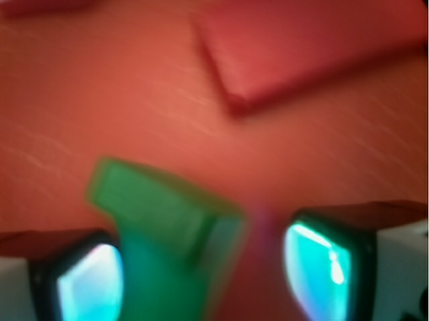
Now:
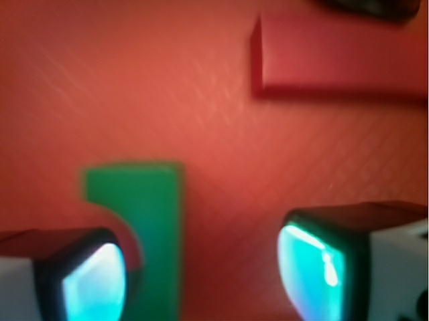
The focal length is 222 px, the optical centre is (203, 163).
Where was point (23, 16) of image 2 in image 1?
out of view
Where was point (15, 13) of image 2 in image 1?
out of view
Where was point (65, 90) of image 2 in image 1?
out of view
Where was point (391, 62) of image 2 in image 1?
out of view
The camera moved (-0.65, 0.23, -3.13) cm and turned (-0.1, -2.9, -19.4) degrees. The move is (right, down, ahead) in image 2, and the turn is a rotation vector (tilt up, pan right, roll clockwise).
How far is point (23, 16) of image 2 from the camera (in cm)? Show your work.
Match in image 1: out of view, so can't triangulate
Depth ~ 9.7 cm
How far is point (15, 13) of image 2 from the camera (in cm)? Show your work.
Match in image 1: out of view, so can't triangulate
Depth ~ 9.7 cm
